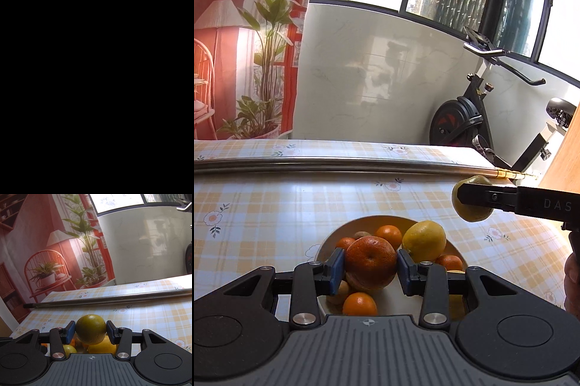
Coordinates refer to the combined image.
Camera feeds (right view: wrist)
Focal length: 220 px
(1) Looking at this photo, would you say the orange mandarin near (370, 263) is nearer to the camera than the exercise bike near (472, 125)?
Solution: Yep.
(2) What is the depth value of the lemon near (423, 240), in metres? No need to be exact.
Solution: About 0.26 metres.
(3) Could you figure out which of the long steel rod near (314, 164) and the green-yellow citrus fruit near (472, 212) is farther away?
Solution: The long steel rod is more distant.
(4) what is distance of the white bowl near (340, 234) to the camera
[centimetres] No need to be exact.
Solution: It's 27 centimetres away.
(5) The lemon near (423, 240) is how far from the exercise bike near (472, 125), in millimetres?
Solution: My estimate is 1125 millimetres.
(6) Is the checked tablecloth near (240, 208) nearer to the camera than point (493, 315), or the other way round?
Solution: Point (493, 315), by the look of it.
